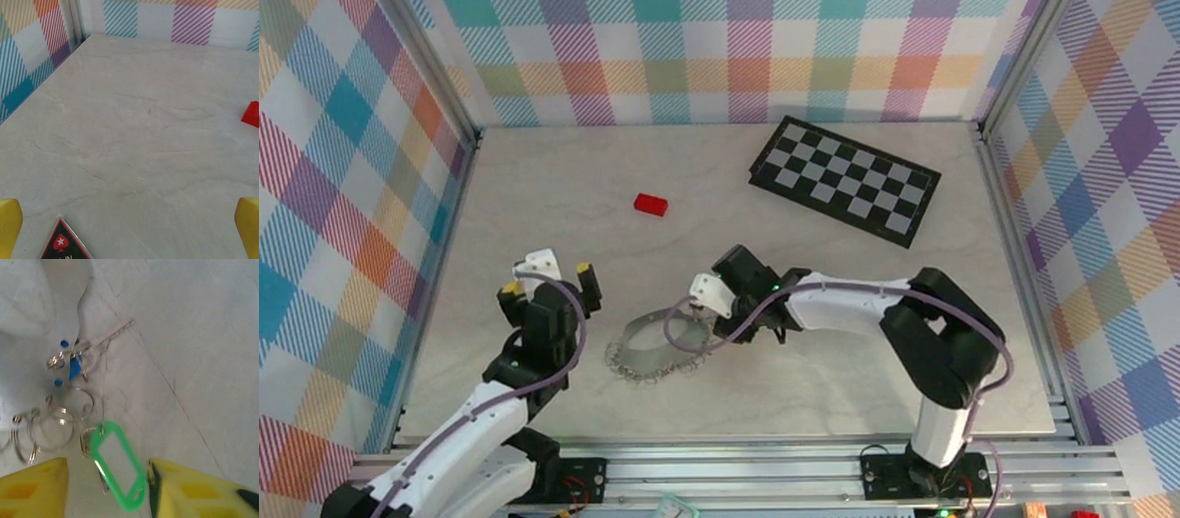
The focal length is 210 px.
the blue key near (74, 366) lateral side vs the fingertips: Left.
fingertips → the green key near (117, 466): 2 centimeters.
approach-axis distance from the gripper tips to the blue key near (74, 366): 4 centimeters.
